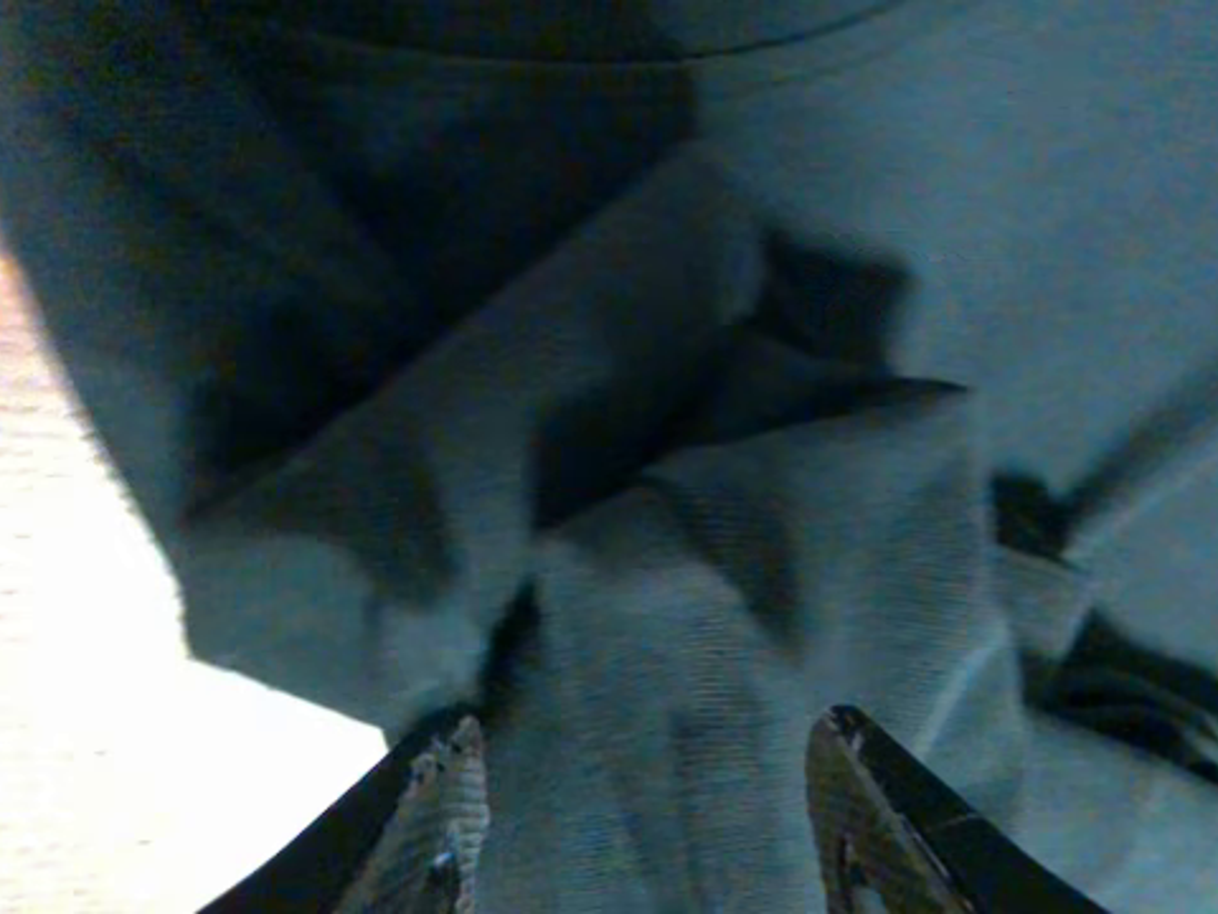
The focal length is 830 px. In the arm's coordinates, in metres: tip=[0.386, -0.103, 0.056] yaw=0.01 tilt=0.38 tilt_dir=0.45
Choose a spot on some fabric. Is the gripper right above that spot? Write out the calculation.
Fabric: at (711, 371)
Spot straight below the gripper: (600, 678)
Offset right in the picture ≈ 0.026 m
Offset up in the picture ≈ 0.035 m
Picture right, in the arm's axes = (cos(yaw), sin(yaw)) = (cos(0.01), sin(0.01)) = (1.000, 0.010)
Picture up, in the arm's axes = (-sin(yaw), cos(yaw)) = (-0.010, 1.000)
Move = offset right × picture right + offset up × picture up = 0.026 × (1.000, 0.010) + 0.035 × (-0.010, 1.000) = (0.026, 0.035) m
Target = tip + move = (0.386, -0.103) + (0.026, 0.035) = (0.412, -0.068) m
Length of the move = √(0.026² + 0.035²) = 0.044 m
Lined up (within 0.02 m)? 0.044 ≥ 0.02, so no
